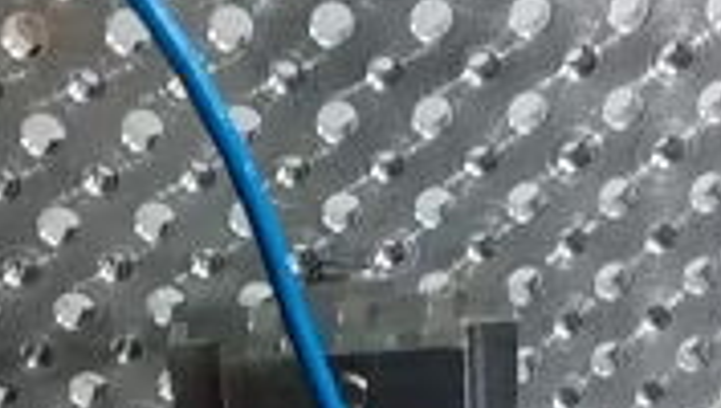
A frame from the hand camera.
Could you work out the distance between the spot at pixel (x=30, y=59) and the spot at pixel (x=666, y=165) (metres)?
0.133 m
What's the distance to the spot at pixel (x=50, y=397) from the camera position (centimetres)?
27.7 cm
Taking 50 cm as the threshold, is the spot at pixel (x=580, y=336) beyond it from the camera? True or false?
false
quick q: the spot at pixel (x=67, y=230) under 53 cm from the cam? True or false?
true
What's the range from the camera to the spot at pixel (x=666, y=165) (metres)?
0.263 m
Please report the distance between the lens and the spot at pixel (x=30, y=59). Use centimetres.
24.9 cm
